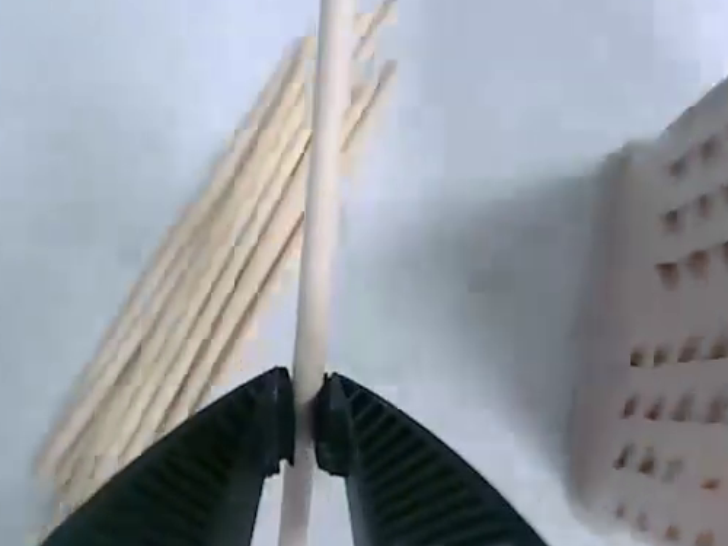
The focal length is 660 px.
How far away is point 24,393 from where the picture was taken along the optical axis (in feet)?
0.786

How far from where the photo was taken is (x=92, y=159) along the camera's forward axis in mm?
253

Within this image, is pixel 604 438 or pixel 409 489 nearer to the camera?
pixel 409 489

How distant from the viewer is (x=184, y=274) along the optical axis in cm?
24.7

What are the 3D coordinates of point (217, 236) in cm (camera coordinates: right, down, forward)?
(-5.6, -1.4, 24.9)

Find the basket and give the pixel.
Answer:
(692, 366)

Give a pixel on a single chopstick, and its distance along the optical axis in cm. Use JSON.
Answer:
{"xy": [325, 162], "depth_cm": 13.1}

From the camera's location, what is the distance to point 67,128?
254mm

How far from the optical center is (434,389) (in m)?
0.244

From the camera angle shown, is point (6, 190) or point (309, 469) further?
point (6, 190)

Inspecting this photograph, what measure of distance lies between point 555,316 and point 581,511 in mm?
69

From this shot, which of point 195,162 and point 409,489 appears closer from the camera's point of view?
point 409,489

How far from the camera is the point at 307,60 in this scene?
10.17 inches

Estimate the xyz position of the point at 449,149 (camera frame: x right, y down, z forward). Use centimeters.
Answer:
(3.2, -4.7, 25.6)

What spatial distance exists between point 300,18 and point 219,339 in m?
0.129

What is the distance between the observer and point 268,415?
0.118 metres

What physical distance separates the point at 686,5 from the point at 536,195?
94mm

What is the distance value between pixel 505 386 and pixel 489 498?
0.500ft

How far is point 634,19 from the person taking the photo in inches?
10.33
